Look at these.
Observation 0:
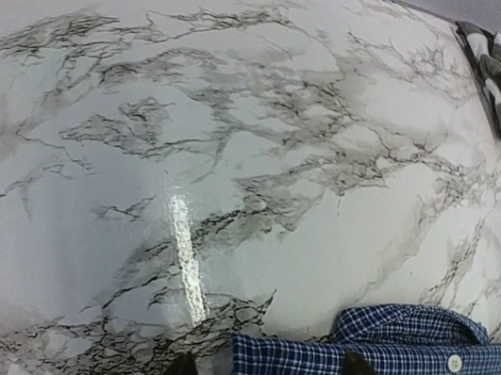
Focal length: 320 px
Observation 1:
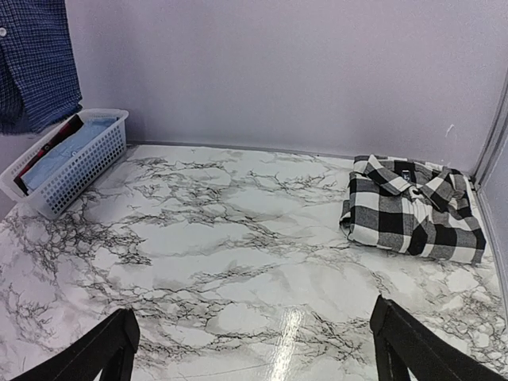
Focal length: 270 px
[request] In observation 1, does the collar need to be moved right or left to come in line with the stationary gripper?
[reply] left
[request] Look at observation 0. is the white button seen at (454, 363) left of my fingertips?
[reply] no
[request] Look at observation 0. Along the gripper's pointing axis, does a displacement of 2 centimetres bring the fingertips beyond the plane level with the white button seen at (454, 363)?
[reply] no
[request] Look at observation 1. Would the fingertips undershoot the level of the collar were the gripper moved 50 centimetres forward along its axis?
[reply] no
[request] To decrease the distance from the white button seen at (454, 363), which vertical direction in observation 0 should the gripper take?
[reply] down
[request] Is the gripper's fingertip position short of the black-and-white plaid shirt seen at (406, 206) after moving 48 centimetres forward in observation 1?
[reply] no
